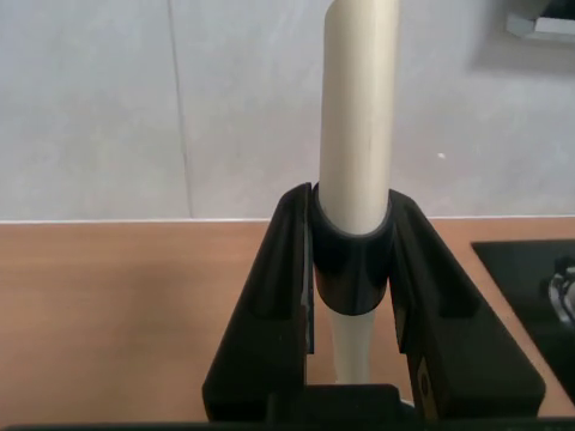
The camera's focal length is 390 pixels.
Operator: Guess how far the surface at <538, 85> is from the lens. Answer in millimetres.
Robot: approximately 557 millimetres
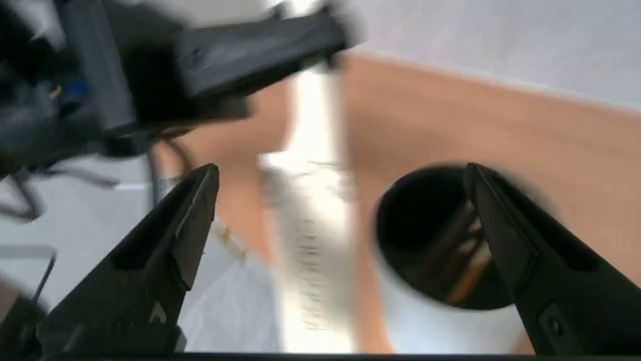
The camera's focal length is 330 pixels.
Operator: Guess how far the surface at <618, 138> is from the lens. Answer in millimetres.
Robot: approximately 543 millimetres
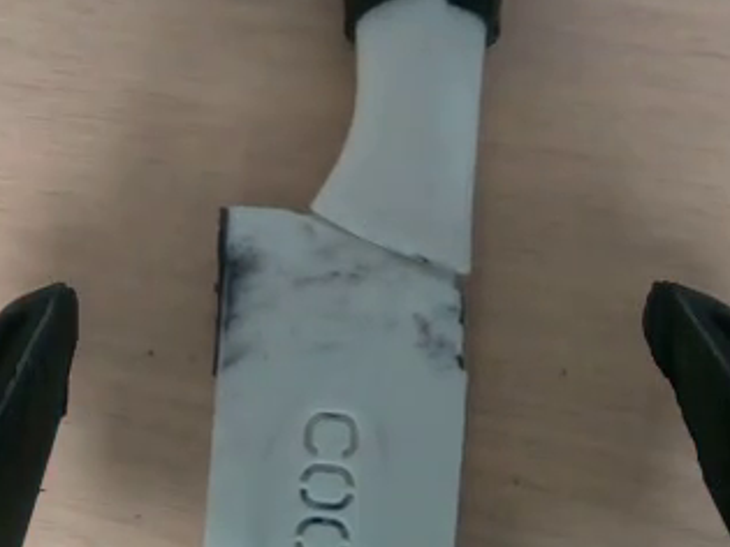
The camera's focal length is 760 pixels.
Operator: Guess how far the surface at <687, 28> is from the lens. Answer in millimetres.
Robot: approximately 178 millimetres
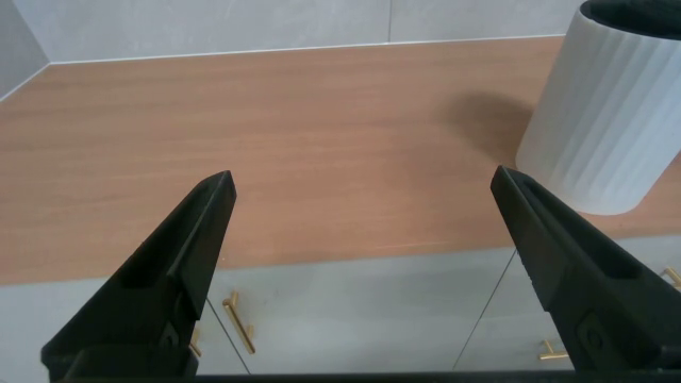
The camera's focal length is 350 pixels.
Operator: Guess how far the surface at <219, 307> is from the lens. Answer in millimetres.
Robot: approximately 438 millimetres
